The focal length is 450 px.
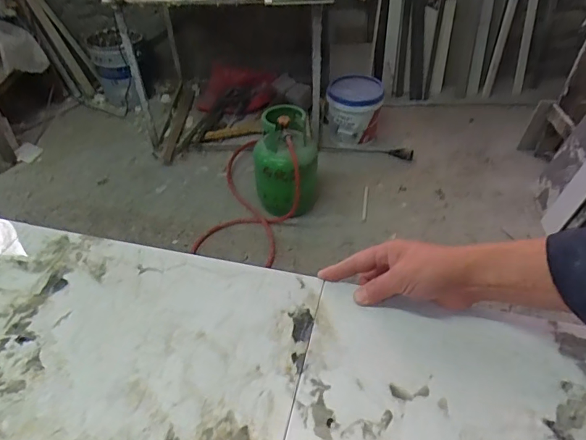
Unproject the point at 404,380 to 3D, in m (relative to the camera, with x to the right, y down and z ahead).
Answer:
(0.105, 0.152, 0.427)

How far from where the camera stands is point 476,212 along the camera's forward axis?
2.002m

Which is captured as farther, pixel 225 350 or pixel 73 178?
pixel 73 178

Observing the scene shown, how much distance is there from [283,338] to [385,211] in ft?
5.361

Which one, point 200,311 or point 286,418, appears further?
point 200,311

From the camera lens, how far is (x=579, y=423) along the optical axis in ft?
1.301

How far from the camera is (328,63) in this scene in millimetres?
2745

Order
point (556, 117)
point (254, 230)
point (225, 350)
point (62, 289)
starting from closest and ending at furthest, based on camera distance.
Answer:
point (225, 350) → point (62, 289) → point (254, 230) → point (556, 117)

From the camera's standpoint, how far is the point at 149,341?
45.9cm

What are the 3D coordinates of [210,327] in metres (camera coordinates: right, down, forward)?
(-0.086, 0.112, 0.472)

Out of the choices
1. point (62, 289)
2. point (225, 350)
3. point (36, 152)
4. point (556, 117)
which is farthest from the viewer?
point (36, 152)

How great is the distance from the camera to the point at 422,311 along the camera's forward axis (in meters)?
0.484

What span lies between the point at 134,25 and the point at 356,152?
1375 millimetres

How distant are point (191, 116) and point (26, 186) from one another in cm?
88.4

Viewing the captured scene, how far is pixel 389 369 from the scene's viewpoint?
1.426 ft

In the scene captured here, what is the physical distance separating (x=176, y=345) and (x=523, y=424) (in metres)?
0.329

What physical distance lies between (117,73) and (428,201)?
71.03 inches

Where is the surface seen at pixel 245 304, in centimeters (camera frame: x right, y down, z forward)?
(-5.2, 9.2, 49.4)

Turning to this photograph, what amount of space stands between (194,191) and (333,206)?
647 millimetres

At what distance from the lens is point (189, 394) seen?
418 millimetres

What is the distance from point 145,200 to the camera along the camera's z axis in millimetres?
2104

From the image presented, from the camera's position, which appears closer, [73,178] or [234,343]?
[234,343]

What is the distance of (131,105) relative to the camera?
2.603 metres
